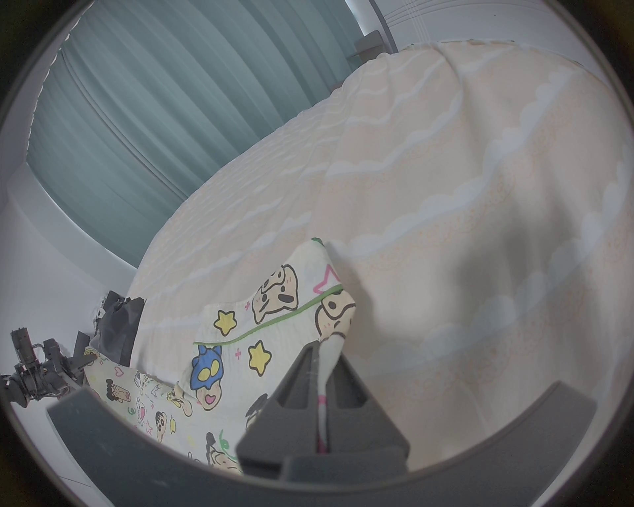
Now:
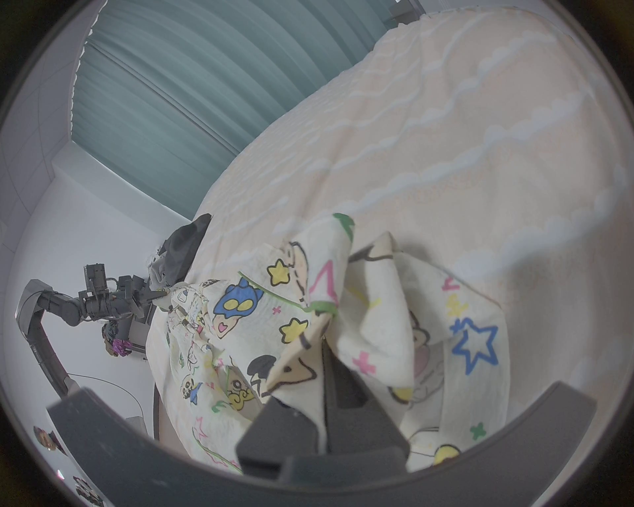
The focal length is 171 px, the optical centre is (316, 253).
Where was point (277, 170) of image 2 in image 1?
[211, 284]
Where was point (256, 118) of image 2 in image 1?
[205, 160]
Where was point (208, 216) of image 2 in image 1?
[139, 301]
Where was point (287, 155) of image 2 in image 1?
[226, 254]
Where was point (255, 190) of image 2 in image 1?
[184, 309]
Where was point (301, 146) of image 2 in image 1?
[247, 244]
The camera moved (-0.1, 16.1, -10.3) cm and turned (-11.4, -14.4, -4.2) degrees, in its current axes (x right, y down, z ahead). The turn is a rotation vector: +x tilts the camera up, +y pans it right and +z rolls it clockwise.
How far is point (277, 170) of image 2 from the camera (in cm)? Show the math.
In image 1: (211, 284)
Lens distortion: too large to triangulate
Estimated depth ≈ 32.8 cm
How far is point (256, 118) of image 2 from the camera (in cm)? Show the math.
In image 1: (205, 160)
Lens distortion: too large to triangulate
Estimated depth ≈ 114.0 cm
